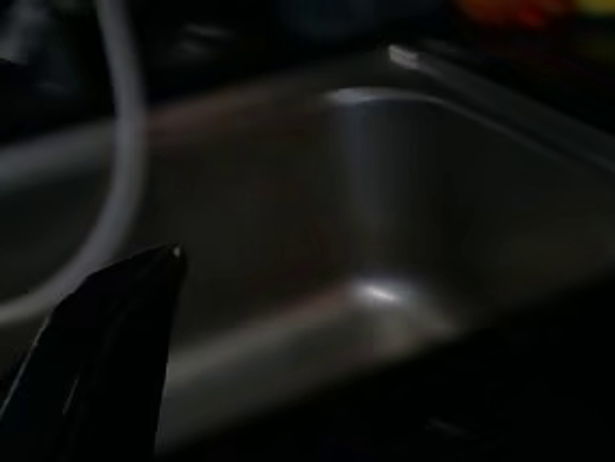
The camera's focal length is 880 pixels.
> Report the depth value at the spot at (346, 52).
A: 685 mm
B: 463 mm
A
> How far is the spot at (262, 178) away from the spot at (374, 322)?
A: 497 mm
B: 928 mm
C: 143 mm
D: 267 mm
C
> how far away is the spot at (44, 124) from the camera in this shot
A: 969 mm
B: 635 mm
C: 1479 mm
B
